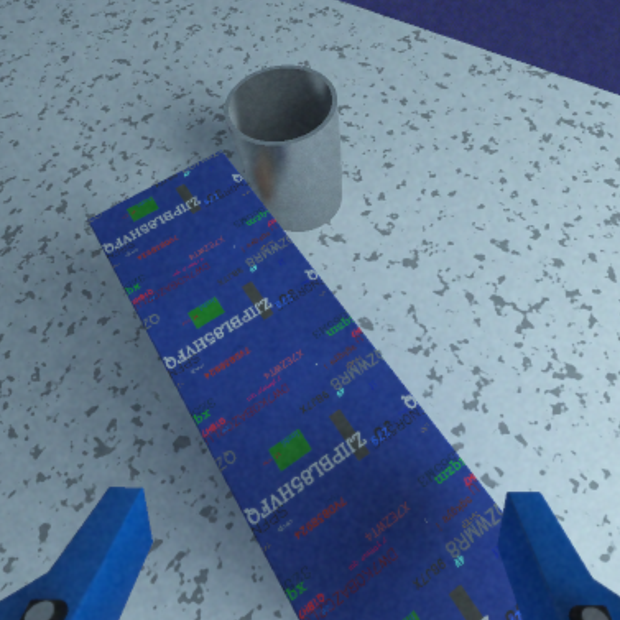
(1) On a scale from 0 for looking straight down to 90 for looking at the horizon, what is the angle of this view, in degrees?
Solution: 27
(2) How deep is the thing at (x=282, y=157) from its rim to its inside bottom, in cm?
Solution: 10.0
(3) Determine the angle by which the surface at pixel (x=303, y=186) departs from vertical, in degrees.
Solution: 2
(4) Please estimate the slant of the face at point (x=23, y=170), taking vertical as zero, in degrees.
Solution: 90
